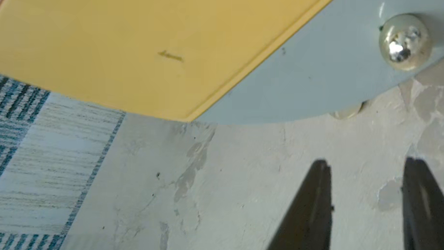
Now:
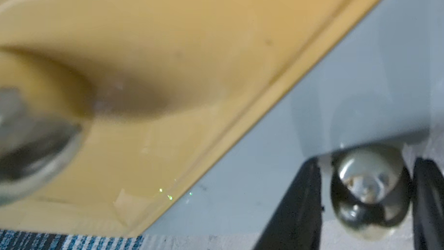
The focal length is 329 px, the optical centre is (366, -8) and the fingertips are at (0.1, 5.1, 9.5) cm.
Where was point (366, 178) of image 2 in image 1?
[406, 33]
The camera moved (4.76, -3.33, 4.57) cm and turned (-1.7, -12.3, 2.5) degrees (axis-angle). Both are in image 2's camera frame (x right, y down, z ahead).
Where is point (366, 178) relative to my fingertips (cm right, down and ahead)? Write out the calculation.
In image 1: (406, 33)
Lens distortion: small
Without the rotation = (406, 33) rotated by (1.7, 12.3, -2.5) degrees = (482, 21)
Shift in y = 21 - 178 = -157 px
Pixels from centre = 21 - (-8) = 29 px
Depth = (focal length · move down - pixels from centre · move ahead) / shift = (329 · (-3.33) - 29 · 4.57) / (-157) = (-1095.57 - 132.53) / (-157) = -1228.1 / (-157) = 7.8 cm
Right of the camera ≈ 0.0 cm
Down from the camera ≈ 4.1 cm
Offset = (right, down, depth) - fingertips = (0.0, 4.1, 7.8) - (0.1, 5.1, 9.5) = (-0.1, -1.0, -1.7) cm
Between the fingers? maybe
